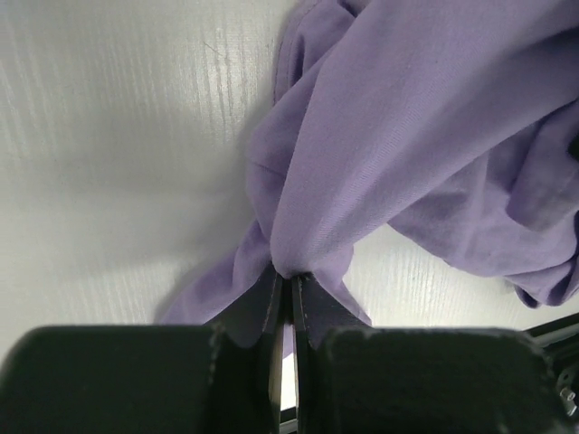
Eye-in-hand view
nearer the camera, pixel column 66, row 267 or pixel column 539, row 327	Pixel column 66, row 267.
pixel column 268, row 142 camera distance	5.4 inches.
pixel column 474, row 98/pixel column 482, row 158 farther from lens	Pixel column 482, row 158.
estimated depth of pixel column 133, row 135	5.3 inches.
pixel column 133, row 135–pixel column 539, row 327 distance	13.4 inches.
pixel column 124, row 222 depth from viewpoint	5.7 inches.
